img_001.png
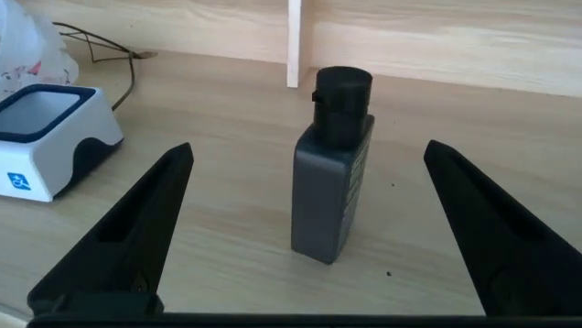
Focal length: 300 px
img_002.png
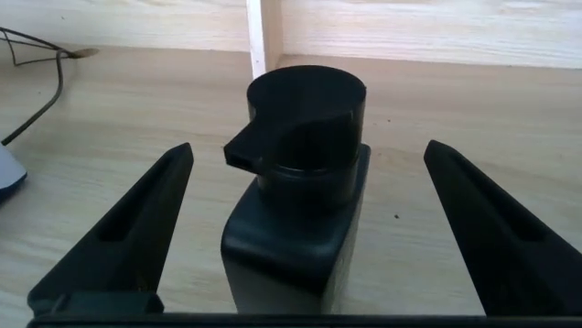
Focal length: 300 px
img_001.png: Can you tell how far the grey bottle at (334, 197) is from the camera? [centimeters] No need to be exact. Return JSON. {"answer_cm": 19}
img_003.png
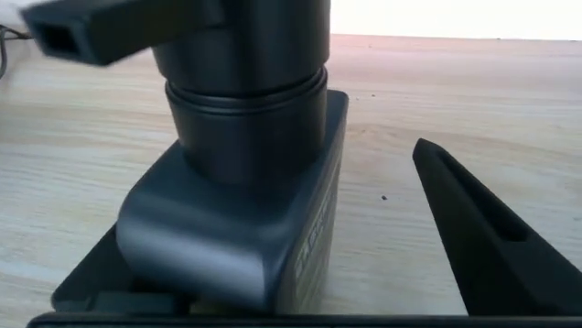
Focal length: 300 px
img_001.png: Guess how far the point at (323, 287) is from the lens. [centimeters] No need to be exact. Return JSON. {"answer_cm": 22}
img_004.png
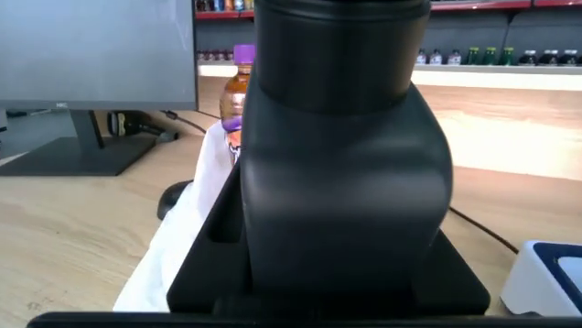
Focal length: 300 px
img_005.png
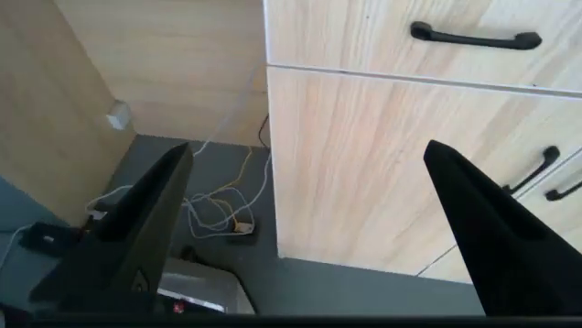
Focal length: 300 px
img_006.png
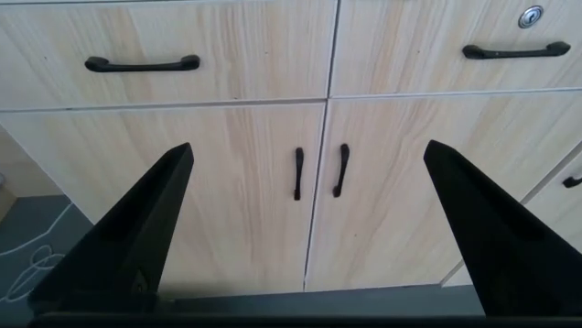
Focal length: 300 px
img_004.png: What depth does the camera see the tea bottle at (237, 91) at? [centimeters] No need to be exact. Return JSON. {"answer_cm": 30}
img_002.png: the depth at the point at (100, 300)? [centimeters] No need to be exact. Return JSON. {"answer_cm": 6}
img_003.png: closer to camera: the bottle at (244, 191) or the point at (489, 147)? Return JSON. {"answer": "bottle at (244, 191)"}
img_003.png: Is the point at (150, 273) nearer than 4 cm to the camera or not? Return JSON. {"answer": false}
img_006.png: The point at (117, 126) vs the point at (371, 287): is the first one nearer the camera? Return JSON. {"answer": true}
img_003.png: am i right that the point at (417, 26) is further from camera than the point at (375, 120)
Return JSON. {"answer": true}
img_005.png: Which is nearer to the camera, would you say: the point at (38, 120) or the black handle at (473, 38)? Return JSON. {"answer": "black handle at (473, 38)"}
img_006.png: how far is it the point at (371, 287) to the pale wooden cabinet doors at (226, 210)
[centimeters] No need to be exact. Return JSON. {"answer_cm": 81}
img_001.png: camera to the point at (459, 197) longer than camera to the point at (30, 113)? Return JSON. {"answer": false}
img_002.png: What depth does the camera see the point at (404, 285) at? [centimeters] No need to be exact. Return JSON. {"answer_cm": 19}
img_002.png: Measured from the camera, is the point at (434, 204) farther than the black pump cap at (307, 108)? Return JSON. {"answer": true}
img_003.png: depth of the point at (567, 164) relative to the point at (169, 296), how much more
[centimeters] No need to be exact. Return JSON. {"answer_cm": 16}
